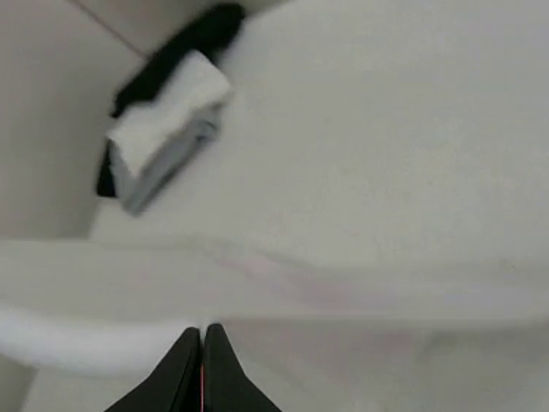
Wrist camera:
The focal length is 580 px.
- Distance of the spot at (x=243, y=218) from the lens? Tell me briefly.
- The depth of the spot at (x=243, y=218) is 610 mm.
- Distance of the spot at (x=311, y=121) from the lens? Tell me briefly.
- The depth of the spot at (x=311, y=121) is 611 mm.
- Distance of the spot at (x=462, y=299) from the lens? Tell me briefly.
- The depth of the spot at (x=462, y=299) is 401 mm.
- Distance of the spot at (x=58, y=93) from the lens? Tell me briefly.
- The depth of the spot at (x=58, y=93) is 916 mm.
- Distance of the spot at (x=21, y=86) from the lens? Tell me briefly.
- The depth of the spot at (x=21, y=86) is 871 mm.
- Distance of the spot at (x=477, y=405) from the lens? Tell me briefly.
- The depth of the spot at (x=477, y=405) is 358 mm.
